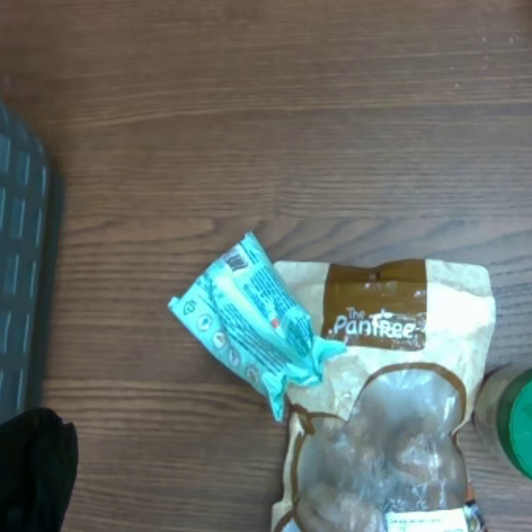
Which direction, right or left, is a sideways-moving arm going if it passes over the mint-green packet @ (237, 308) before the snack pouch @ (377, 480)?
right
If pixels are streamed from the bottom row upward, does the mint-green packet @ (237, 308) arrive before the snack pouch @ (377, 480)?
no
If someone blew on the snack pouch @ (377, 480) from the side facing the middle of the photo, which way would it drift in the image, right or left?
right
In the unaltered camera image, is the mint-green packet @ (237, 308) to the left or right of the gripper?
left
